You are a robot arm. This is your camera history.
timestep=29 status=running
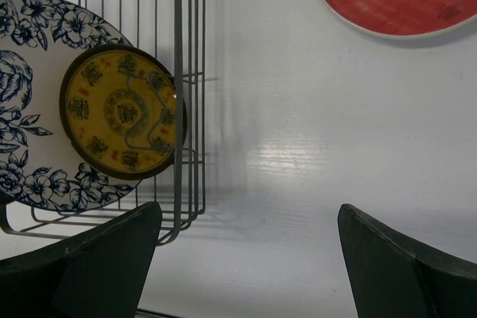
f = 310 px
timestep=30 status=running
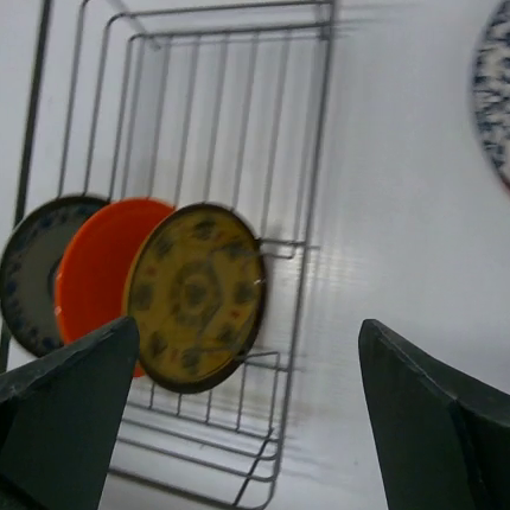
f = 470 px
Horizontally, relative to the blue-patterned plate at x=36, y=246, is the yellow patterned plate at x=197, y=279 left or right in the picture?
right
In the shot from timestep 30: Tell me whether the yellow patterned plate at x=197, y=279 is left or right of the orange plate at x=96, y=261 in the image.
right
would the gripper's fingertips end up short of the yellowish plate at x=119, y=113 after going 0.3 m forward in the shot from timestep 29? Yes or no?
No
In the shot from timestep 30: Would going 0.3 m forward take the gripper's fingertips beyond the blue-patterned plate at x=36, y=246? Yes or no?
Yes
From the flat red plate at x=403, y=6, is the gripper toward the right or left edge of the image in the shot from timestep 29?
left
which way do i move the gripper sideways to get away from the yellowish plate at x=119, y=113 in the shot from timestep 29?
right
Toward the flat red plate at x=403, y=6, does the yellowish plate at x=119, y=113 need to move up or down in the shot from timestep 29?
up
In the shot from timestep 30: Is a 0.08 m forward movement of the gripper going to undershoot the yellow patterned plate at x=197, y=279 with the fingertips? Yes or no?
Yes
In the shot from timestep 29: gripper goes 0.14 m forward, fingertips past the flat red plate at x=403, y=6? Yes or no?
No
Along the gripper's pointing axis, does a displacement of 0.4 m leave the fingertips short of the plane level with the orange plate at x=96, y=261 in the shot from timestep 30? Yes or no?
No
